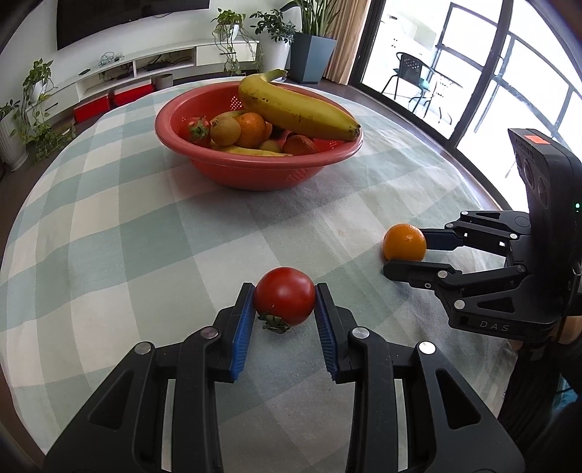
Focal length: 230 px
Versus the orange at pixel (405, 242), is the tomato at pixel (286, 291) closer or farther in camera depth?
Answer: closer
Given the red bowl at pixel (215, 102), is the orange at pixel (405, 242) left or right of it in the image?
Answer: right
To get the tomato at pixel (286, 291) over to the orange at pixel (405, 242), would it have to go right or left in the image?
Answer: right
To get the red bowl at pixel (215, 102) onto the orange at pixel (405, 242), is the required image direction down or up?
Answer: down
Express, in the camera's frame, the shift needed to bring the tomato at pixel (286, 291) to the location of the large banana at pixel (302, 114): left/right, up/down, forward/back. Give it in inches.
Answer: 0.5 inches to the right, 4.9 inches up, 2.4 inches forward
Given that the large banana won't move, must the green-and-white checked cloth at pixel (126, 248) go left or right to reach it?
Answer: right
